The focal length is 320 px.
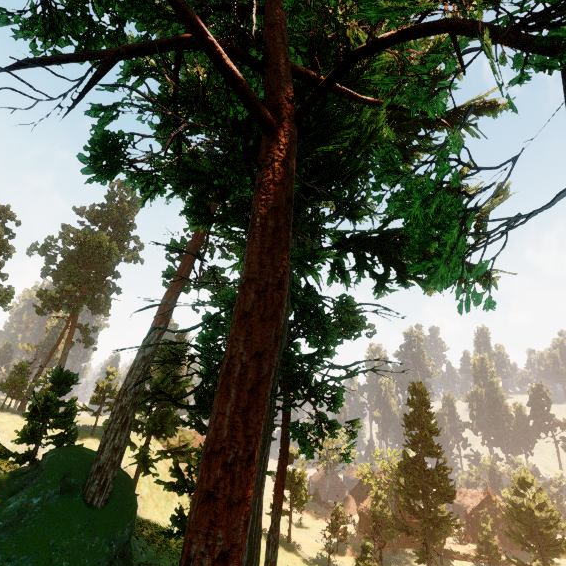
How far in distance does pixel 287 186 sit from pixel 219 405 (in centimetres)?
223

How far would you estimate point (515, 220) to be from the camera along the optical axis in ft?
7.43

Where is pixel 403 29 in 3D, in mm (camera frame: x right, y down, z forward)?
(1135, -2370, 2986)

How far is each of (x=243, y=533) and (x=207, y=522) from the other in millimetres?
289

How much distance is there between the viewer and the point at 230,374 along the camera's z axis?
2684 millimetres

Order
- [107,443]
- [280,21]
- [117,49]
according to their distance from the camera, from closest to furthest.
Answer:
[117,49]
[280,21]
[107,443]

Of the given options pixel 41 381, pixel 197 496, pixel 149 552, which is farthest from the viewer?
pixel 41 381

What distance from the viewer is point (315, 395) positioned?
54.7ft

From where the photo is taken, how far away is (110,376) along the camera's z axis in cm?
4451

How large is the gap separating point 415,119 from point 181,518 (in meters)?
25.8

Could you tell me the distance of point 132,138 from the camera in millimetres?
5367

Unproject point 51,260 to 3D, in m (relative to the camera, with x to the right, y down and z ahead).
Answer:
(-37.74, -3.64, 53.85)

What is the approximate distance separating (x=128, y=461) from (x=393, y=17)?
4964 centimetres

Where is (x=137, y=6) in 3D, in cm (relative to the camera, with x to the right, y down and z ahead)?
(-229, -437, 521)

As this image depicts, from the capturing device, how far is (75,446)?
23061 mm

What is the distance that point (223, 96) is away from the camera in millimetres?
5881

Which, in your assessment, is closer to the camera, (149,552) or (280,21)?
(280,21)

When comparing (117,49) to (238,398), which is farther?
(117,49)

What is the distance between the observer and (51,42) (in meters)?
4.76

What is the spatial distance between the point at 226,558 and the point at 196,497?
449 mm

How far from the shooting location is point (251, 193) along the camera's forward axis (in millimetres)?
7406

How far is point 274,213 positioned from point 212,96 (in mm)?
3680

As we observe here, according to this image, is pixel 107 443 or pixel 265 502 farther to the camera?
pixel 265 502
